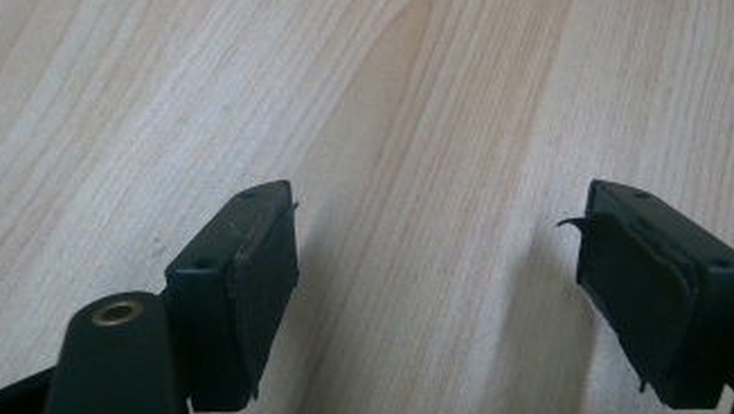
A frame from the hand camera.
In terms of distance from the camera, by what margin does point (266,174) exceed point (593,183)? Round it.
2 cm.
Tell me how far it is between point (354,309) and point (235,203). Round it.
3 cm.
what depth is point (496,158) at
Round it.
12 cm.
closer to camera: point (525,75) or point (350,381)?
Point (350,381).
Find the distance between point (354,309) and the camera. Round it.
10 cm.
